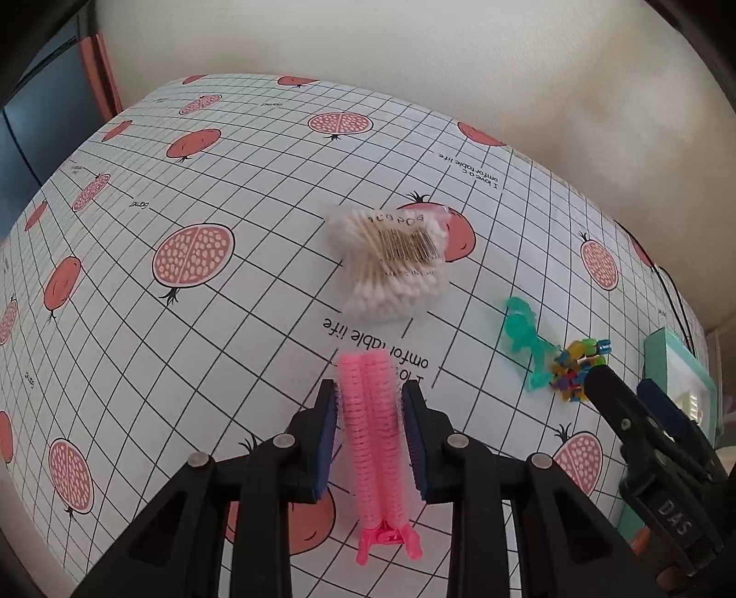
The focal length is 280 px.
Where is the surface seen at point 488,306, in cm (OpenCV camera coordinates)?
(8.3, -0.7, 17.9)

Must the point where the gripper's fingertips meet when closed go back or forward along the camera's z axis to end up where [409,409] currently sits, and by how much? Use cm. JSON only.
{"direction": "back", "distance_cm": 3.5}

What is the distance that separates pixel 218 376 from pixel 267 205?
131 mm

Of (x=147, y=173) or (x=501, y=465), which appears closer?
(x=501, y=465)

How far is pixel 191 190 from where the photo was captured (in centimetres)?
20.1

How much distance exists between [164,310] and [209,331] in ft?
0.140

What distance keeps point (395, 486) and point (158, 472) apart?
5.40 inches

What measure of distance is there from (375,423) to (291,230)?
0.144m

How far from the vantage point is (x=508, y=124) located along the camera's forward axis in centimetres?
30.4

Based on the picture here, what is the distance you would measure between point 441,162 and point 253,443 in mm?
280

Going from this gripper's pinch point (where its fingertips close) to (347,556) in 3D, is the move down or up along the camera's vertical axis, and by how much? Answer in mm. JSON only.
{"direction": "down", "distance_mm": 94}

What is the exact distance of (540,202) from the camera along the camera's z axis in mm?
239

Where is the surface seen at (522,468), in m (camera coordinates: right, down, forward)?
(0.046, 0.045, 0.066)

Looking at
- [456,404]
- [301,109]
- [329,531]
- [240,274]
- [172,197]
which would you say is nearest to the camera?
[329,531]

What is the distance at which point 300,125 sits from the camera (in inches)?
9.88

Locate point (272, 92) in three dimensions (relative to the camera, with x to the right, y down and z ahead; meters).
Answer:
(-0.135, -0.319, 0.293)

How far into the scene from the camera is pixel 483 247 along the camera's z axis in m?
0.200

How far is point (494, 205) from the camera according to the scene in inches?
8.79

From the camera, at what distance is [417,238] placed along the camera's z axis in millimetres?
159

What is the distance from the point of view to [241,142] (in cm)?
23.4

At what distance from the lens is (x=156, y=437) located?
0.403 ft

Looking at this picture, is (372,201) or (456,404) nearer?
(456,404)

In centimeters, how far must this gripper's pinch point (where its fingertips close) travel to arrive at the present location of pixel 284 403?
4.7

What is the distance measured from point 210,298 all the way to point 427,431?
152mm

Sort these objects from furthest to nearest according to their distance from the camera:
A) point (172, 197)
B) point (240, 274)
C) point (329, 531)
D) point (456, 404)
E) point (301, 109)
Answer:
1. point (301, 109)
2. point (172, 197)
3. point (240, 274)
4. point (456, 404)
5. point (329, 531)

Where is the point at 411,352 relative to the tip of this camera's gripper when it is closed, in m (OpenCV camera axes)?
(0.027, -0.014, 0.031)

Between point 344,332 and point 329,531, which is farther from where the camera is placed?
point 344,332
